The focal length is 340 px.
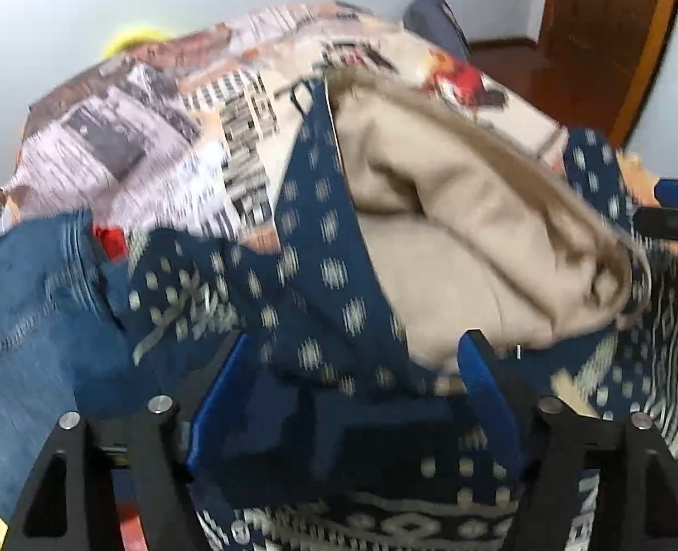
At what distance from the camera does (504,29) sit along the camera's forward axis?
1.43 meters

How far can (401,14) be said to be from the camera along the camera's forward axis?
47.37 inches

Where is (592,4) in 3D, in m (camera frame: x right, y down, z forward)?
(1.280, -1.351, 0.939)

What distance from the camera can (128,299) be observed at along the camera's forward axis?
0.19 m

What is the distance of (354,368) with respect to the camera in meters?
0.17

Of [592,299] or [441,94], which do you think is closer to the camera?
[592,299]

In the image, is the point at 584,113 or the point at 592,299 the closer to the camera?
the point at 592,299

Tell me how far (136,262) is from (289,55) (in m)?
0.38

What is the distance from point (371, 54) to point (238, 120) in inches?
8.68

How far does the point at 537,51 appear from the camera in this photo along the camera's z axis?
1495 mm

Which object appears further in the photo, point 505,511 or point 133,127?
point 133,127

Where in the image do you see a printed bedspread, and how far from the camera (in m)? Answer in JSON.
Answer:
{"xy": [143, 133], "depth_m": 0.382}

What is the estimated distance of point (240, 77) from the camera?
17.33 inches

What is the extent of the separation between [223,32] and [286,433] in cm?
63.6

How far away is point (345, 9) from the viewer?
20.73 inches

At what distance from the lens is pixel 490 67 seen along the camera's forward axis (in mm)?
1380

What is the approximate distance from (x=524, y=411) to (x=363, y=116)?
21.7cm

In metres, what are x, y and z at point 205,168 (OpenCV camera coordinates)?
(-0.166, -0.129, 0.382)
